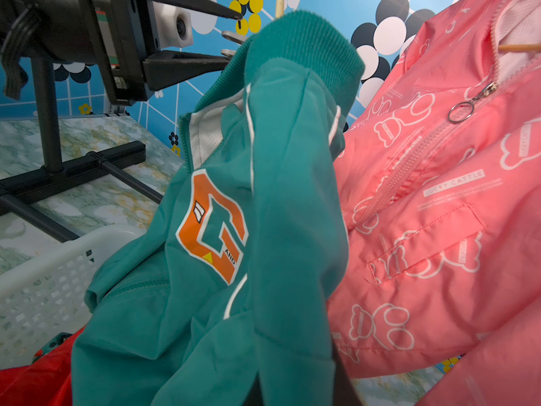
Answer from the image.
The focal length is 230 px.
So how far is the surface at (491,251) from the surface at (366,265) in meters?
The distance from the surface at (491,251) to the surface at (366,265) is 0.105 m.
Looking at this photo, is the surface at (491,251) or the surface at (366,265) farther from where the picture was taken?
Between the surface at (491,251) and the surface at (366,265), the one lying at greater depth is the surface at (366,265).
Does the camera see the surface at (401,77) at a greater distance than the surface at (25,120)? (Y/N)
N
